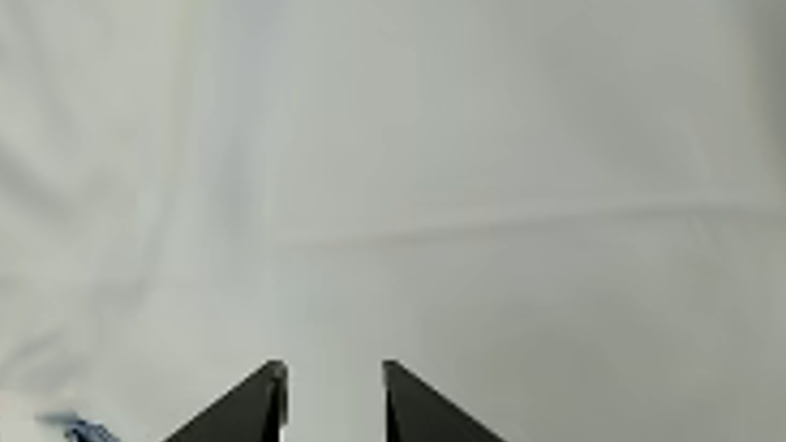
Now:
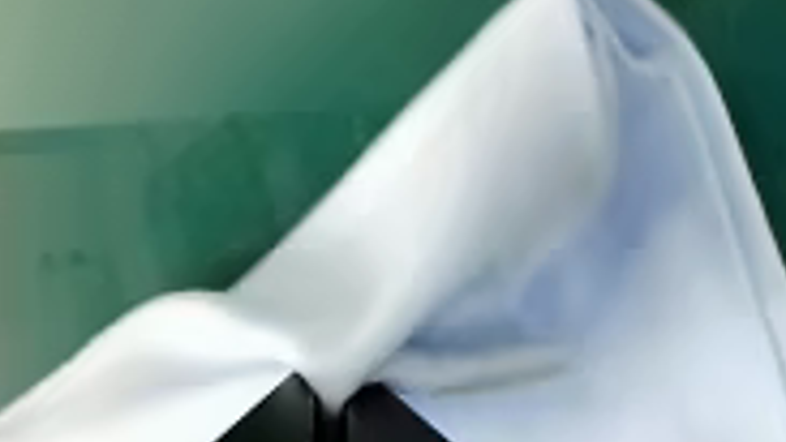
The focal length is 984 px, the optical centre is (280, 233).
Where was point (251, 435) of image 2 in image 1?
on the gripper
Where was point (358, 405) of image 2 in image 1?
on the gripper
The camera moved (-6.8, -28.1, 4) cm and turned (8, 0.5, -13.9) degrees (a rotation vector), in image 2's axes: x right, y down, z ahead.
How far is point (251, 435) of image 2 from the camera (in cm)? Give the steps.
In image 1: it moves with the camera, so can't triangulate
Depth by eye ≈ 13.3 cm
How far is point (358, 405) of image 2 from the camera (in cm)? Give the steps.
In image 1: it moves with the camera, so can't triangulate
Depth by eye ≈ 14.4 cm
